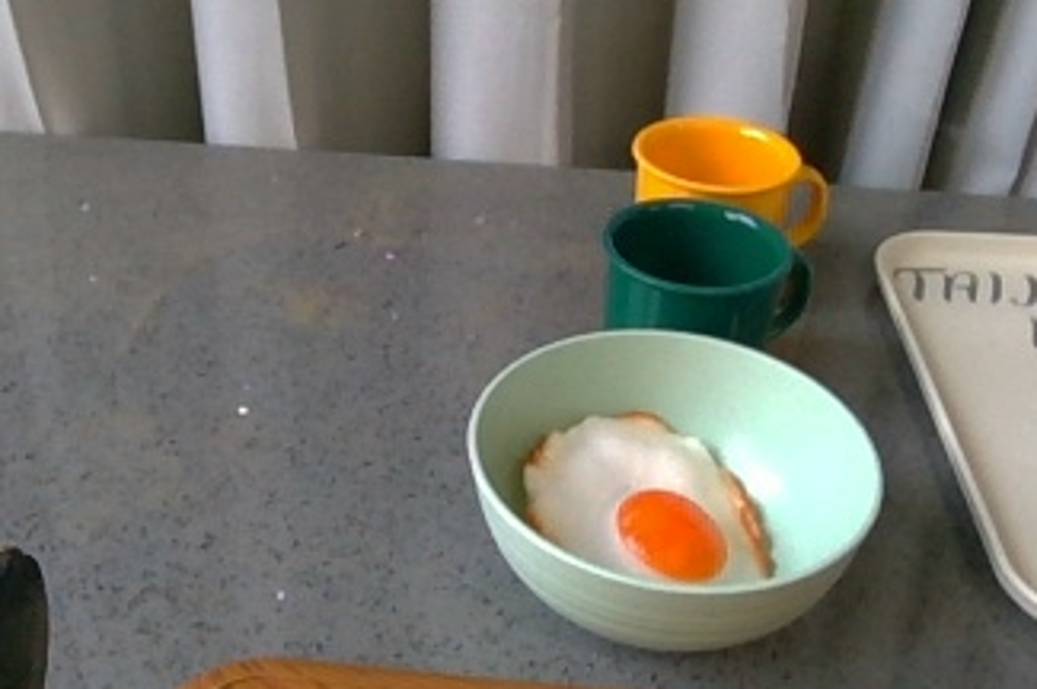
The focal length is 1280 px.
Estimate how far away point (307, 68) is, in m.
0.683
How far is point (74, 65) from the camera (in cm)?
70.1
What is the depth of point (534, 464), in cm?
42.8
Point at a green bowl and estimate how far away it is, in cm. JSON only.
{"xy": [799, 451], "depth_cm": 43.1}
